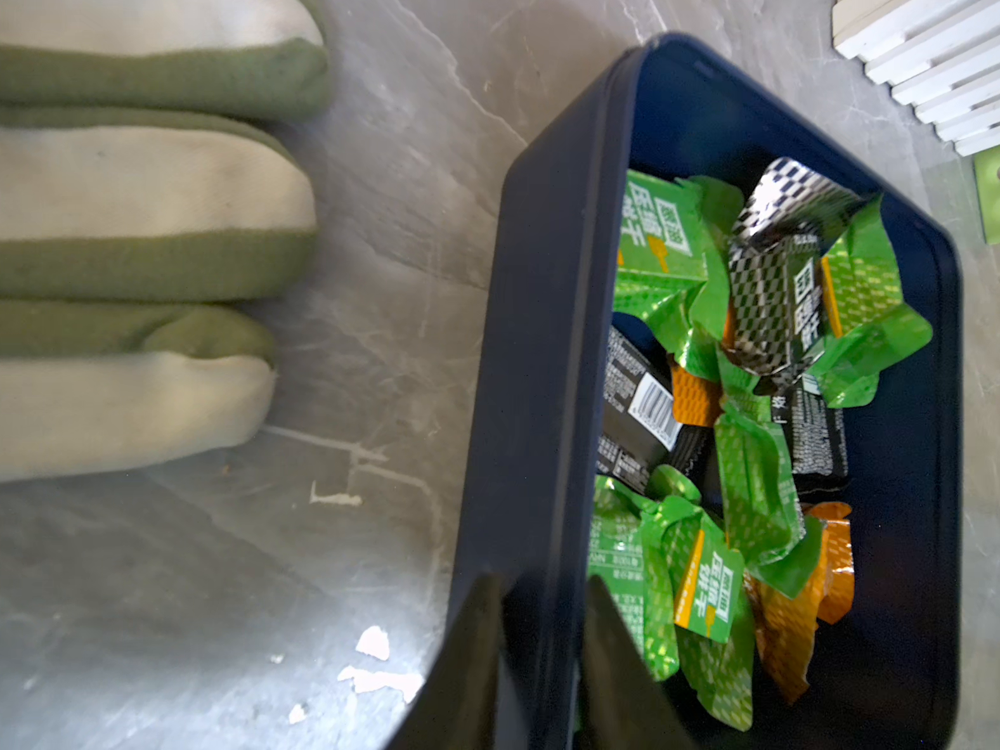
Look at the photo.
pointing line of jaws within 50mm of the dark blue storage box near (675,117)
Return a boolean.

false

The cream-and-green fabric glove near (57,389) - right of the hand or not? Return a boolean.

false

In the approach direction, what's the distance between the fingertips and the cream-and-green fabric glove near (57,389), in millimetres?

About 7mm.

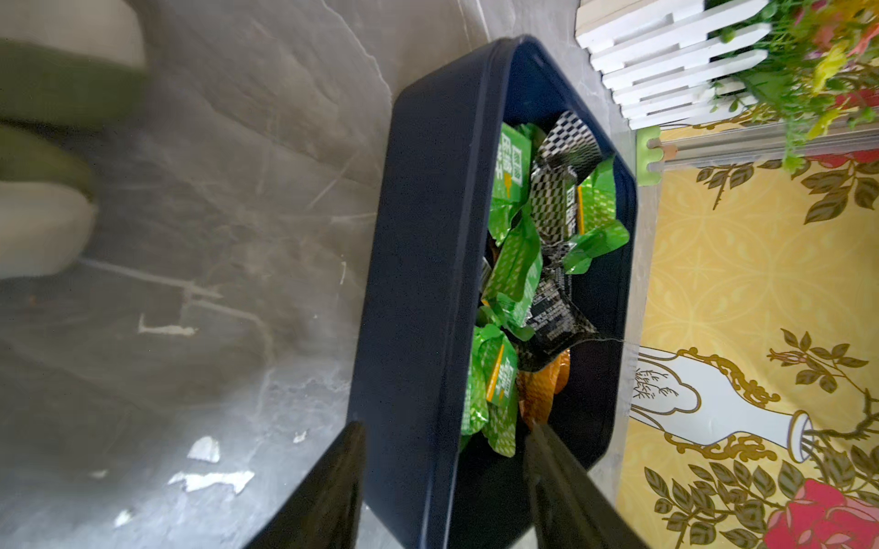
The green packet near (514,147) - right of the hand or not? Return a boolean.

true

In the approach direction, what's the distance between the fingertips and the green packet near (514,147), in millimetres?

About 98mm.

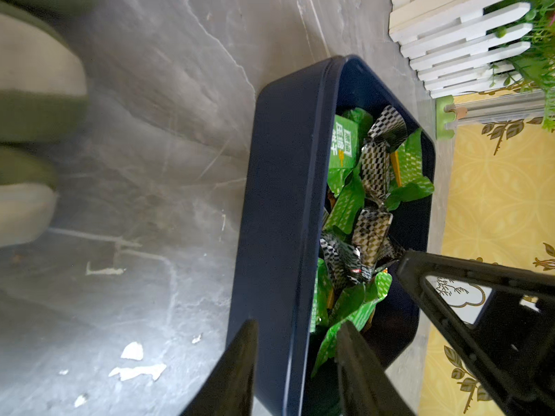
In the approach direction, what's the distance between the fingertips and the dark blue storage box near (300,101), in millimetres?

About 68mm.

